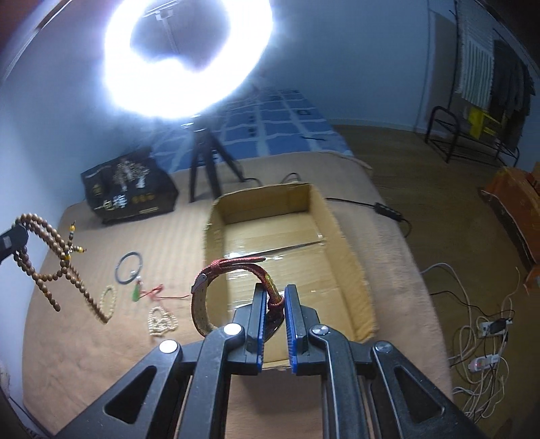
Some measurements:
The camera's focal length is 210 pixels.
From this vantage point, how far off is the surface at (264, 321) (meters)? 0.087m
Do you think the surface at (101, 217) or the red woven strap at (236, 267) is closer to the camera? The red woven strap at (236, 267)
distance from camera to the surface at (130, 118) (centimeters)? 81.7cm
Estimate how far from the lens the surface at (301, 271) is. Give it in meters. 0.294m
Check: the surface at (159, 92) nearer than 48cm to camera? Yes
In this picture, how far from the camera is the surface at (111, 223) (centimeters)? 41.3cm
